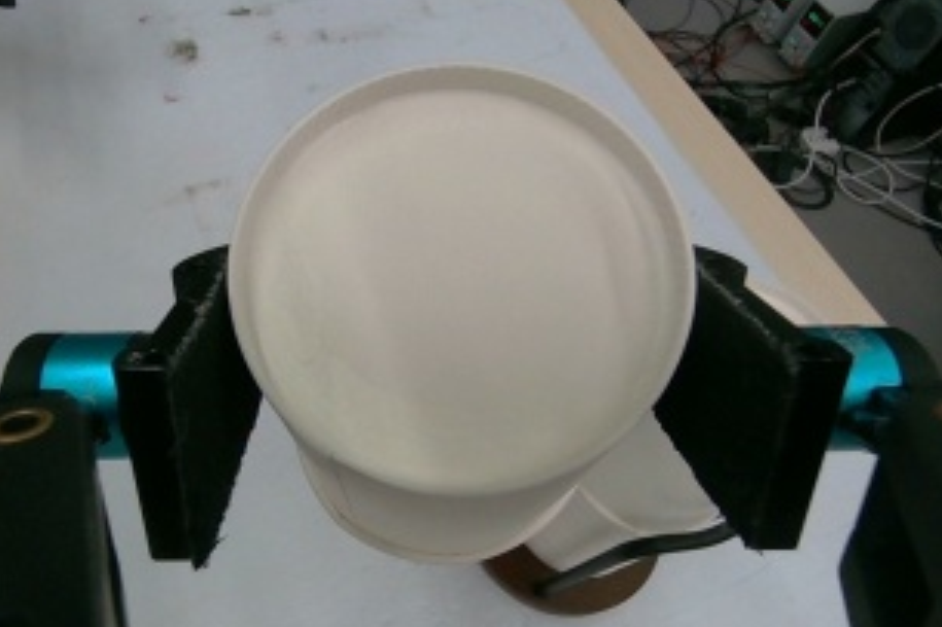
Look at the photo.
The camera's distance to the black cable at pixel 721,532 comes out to 239 mm.
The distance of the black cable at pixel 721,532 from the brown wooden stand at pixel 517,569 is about 128 mm.
